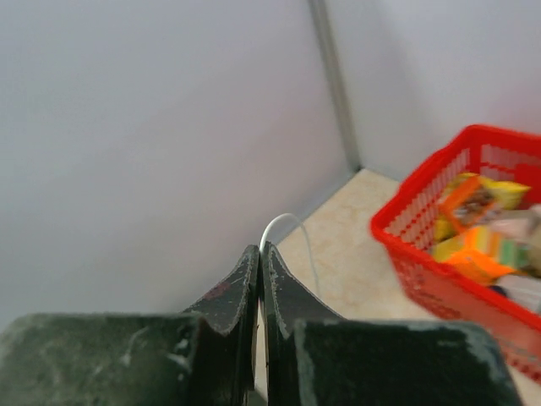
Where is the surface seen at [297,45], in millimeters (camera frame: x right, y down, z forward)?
(64, -375, 770)

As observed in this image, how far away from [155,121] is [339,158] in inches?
22.31

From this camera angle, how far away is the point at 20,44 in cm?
49.1

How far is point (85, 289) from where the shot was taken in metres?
0.699

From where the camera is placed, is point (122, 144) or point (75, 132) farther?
point (122, 144)

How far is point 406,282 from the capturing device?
2.033 feet

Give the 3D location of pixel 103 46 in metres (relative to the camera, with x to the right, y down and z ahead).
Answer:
(-0.281, -0.267, 0.551)

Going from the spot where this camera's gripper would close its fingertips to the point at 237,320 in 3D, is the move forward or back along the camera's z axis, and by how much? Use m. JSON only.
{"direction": "back", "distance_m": 0.080}

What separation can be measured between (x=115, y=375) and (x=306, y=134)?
0.896m

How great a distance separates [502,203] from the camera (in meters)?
0.639

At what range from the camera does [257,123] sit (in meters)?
0.790

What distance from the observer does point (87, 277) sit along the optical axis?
2.265 feet

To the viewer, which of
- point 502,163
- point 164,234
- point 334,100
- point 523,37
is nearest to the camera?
point 523,37

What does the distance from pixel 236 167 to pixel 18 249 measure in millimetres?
463

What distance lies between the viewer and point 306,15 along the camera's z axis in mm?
752

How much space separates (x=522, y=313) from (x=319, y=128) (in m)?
0.648

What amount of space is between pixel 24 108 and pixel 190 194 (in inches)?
13.45

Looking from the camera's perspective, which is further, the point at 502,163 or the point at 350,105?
the point at 350,105

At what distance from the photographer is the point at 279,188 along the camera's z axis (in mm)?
915

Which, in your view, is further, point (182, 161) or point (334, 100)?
point (334, 100)

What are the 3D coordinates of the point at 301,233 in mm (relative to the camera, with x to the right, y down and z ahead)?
(86, 75, 920)

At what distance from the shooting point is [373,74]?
772mm

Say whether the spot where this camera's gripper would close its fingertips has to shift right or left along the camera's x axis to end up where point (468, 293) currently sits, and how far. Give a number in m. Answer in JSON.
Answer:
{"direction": "right", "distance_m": 0.284}

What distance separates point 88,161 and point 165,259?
29.0 cm

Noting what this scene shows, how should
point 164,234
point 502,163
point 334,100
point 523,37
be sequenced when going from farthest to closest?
point 334,100 → point 164,234 → point 502,163 → point 523,37

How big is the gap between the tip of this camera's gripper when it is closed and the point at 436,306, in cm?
56.1

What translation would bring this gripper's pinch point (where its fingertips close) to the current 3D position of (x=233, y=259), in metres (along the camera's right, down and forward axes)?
(-0.098, 0.127, 0.768)
